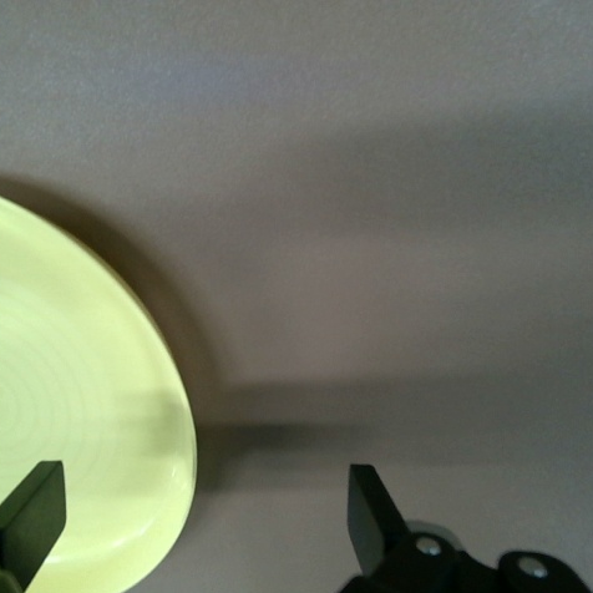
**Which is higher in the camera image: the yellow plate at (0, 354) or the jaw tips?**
The yellow plate at (0, 354).

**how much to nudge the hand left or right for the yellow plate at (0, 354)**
Left 3.2 inches.

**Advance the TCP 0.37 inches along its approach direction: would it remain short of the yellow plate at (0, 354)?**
Yes.

